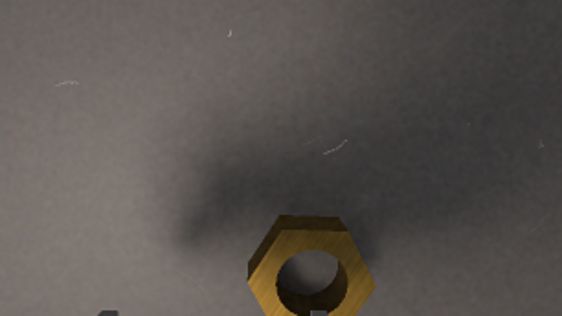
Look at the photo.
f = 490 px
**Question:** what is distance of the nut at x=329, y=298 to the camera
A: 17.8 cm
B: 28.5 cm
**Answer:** A

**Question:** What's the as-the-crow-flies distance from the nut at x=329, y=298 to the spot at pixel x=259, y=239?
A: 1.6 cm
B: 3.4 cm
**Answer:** B

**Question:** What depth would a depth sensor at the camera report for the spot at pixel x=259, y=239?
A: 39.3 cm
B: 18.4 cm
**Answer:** B

